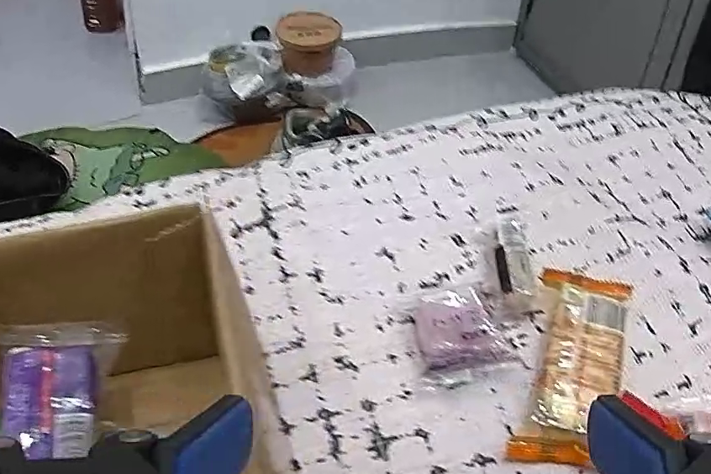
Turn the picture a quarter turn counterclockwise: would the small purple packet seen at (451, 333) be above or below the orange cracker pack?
below

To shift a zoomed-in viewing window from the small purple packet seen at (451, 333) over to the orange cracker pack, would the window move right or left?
right

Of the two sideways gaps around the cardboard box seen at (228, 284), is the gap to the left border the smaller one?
yes

